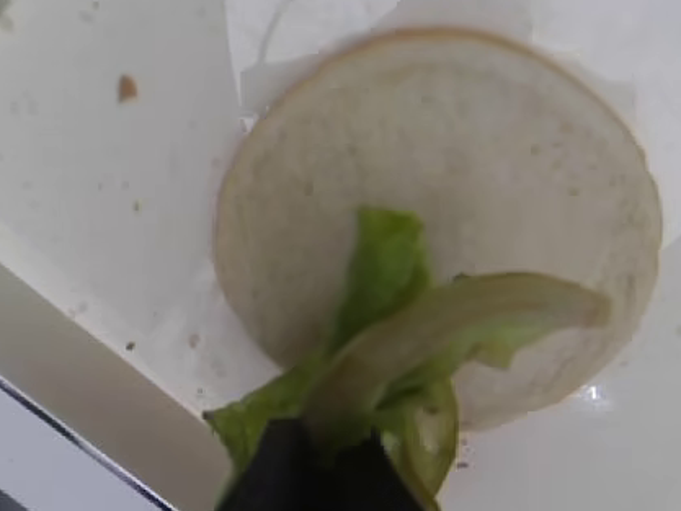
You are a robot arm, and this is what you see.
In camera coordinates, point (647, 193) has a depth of 16.8 centimeters.
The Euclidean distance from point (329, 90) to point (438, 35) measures 2.5 centimeters.
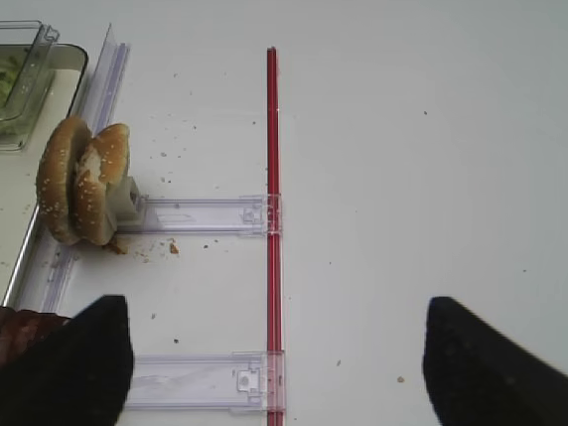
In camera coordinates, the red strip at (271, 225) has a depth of 40.3 centimeters.
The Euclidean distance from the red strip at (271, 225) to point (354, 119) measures 15.1 centimeters.
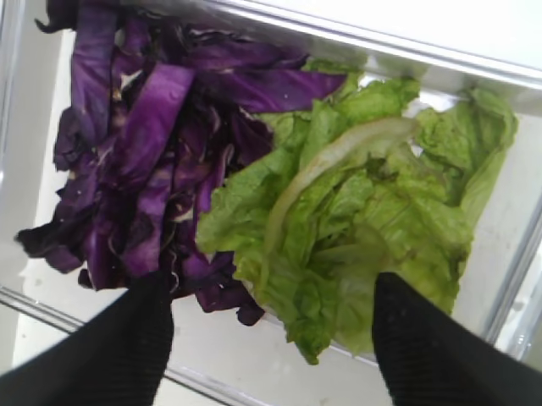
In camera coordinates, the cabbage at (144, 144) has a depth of 17.3 centimeters.
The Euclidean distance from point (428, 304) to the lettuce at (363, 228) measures 6.6 centimeters.
